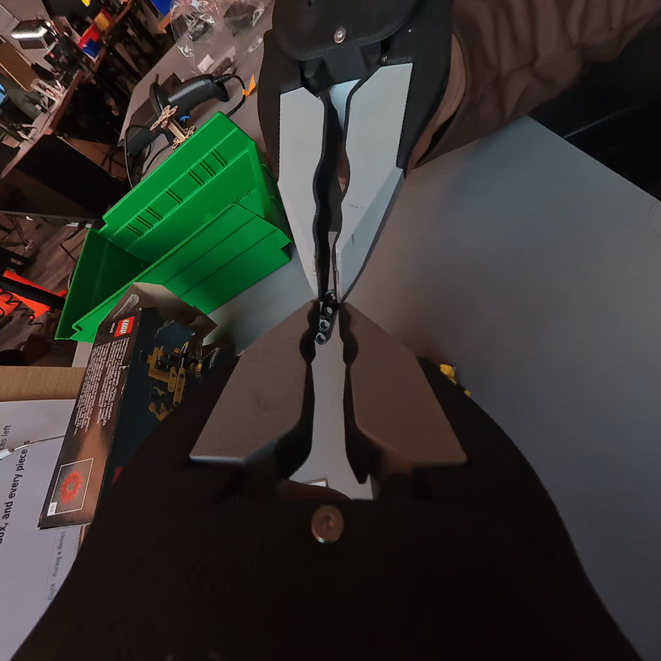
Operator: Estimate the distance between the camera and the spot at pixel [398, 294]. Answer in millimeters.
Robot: Looks like 254 millimetres.
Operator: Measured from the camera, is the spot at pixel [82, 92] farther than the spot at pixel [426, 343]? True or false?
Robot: True
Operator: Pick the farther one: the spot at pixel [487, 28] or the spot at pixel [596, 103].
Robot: The more distant is the spot at pixel [596, 103].
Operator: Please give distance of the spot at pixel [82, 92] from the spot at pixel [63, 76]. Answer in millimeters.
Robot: Around 201 millimetres, point to point.
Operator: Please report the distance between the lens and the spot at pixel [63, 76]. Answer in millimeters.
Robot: Roughly 2538 millimetres.
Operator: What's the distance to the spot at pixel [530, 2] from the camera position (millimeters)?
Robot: About 167 millimetres from the camera.
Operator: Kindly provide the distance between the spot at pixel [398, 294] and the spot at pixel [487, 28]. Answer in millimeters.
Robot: They're about 177 millimetres apart.
